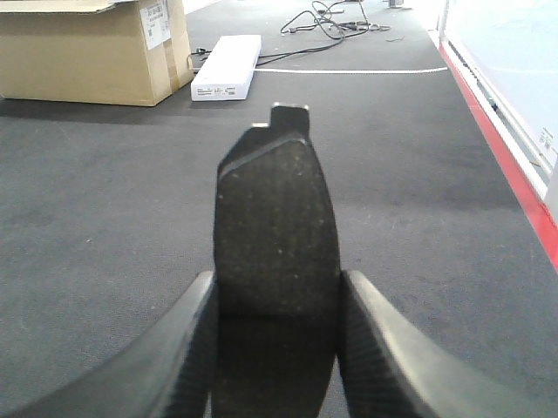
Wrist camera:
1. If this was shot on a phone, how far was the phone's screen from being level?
57 deg.
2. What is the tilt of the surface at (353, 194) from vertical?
90 deg.
